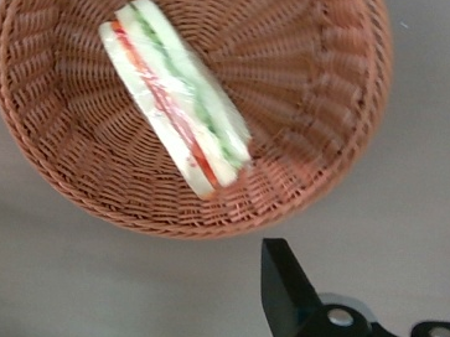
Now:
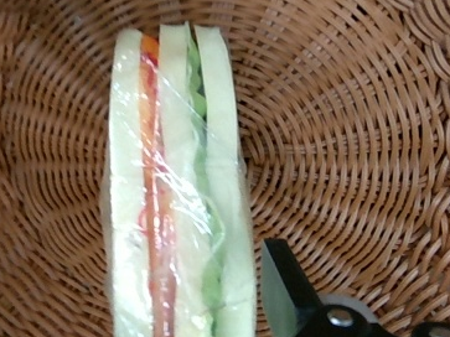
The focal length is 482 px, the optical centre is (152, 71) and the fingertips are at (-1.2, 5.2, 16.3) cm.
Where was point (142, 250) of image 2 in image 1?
[163, 116]
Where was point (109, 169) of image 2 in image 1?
[127, 89]
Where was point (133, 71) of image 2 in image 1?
[114, 42]
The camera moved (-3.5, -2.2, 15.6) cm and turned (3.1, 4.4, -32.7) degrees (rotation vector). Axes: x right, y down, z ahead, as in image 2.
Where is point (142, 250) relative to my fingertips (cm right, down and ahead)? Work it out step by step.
In image 1: (163, 116)
Lens distortion: small
Without the rotation = (163, 116) rotated by (-3.1, -4.4, 32.7) degrees = (94, 130)
Parallax in y = 130 - 250 = -120 px
Pixels from centre = 130 - 71 = 59 px
Depth = (focal length · move down - pixels from centre · move ahead) / parallax = (482 · (-2.2) - 59 · 15.6) / (-120) = (-1060.4 - 920.4) / (-120) = -1980.8 / (-120) = 16.5 cm
Right of the camera = (x - centre x) · depth / focal length = (142 - 152) · 16.5 / 482 = -0.3 cm
Down from the camera = (y - centre y) · depth / focal length = (250 - 71) · 16.5 / 482 = 6.1 cm
Offset = (right, down, depth) - fingertips = (-0.3, 6.1, 16.5) - (-1.2, 5.2, 16.3) = (0.9, 0.9, 0.2) cm
Would the fingertips close on that exact spot? yes
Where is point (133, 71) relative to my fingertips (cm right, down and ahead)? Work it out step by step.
In image 1: (114, 42)
Lens distortion: small
Without the rotation = (114, 42) rotated by (-3.1, -4.4, 32.7) degrees = (93, 40)
Parallax in x = 93 - 133 = -40 px
Pixels from centre = 93 - 152 = -59 px
Depth = (focal length · move right - pixels from centre · move ahead) / parallax = (482 · (-3.5) - (-59) · 15.6) / (-40) = (-1687 - (-920.4)) / (-40) = -766.6 / (-40) = 19.2 cm
Right of the camera = (x - centre x) · depth / focal length = (133 - 152) · 19.2 / 482 = -0.8 cm
Down from the camera = (y - centre y) · depth / focal length = (71 - 71) · 19.2 / 482 = 0.0 cm
Offset = (right, down, depth) - fingertips = (-0.8, 0.0, 19.2) - (-1.2, 5.2, 16.3) = (0.4, -5.2, 2.9) cm
Would the fingertips close on that exact spot? no
